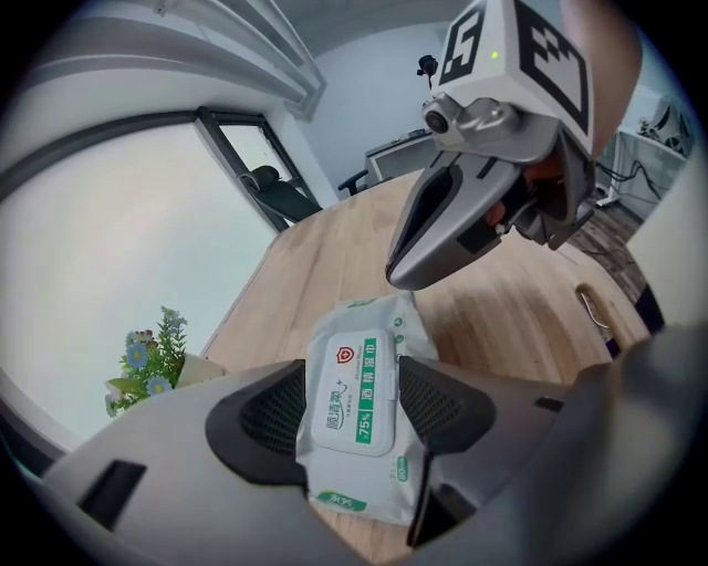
Does the spot at pixel x=445, y=325 lie farther from the camera than the flat white lid seen at x=356, y=390? Write 1 for yes and 0 for no. 1
I'd like to know how much farther the spot at pixel x=229, y=166 is than the spot at pixel x=331, y=302 from where the camera is. Answer in a sentence. Taking the spot at pixel x=331, y=302 as the reference, the spot at pixel x=229, y=166 is farther away by 23.9 in.
The spot at pixel x=301, y=196 and the spot at pixel x=440, y=135: which is further from the camera? Answer in a sentence. Of the spot at pixel x=301, y=196 and the spot at pixel x=440, y=135, the camera is farther from the spot at pixel x=301, y=196.
Tell me the distance from the viewpoint to the spot at pixel x=233, y=341. Answer in a sentence. The photo places the spot at pixel x=233, y=341 at a depth of 12.1 in.
